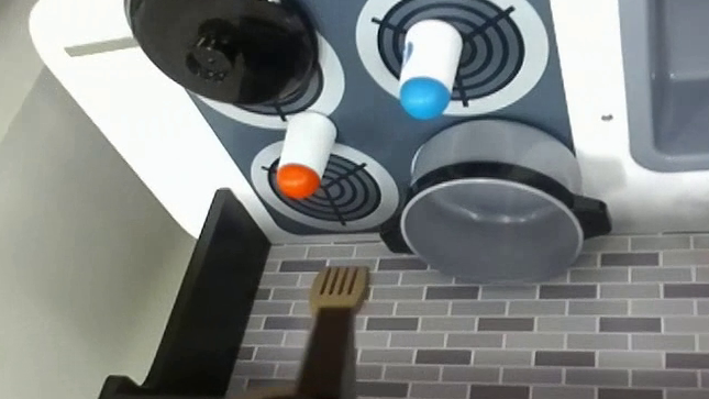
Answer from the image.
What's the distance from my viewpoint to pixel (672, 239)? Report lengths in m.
roughly 0.598 m
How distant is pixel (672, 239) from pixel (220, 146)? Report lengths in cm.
roughly 35.4 cm
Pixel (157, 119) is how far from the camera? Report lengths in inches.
roughly 24.7 in
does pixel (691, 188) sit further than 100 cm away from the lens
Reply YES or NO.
NO
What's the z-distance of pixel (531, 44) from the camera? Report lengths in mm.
roughly 488 mm
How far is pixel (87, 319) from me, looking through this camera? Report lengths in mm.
roughly 962 mm
